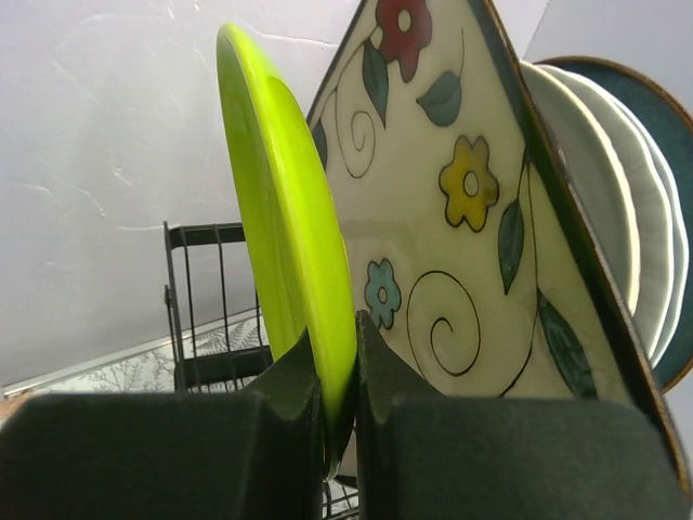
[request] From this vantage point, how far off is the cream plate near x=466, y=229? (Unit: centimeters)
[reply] 15.2
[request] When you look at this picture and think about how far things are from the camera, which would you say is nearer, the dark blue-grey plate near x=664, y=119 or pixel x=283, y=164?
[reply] pixel x=283, y=164
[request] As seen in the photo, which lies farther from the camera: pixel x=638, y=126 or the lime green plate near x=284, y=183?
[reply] pixel x=638, y=126
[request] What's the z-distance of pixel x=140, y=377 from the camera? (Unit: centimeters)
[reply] 47.1
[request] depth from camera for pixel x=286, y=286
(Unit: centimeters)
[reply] 19.6
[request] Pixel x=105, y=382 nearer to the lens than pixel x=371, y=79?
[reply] Nope.
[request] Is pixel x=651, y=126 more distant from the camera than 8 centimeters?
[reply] Yep.
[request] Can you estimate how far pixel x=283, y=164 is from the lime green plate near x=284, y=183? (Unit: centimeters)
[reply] 0.4
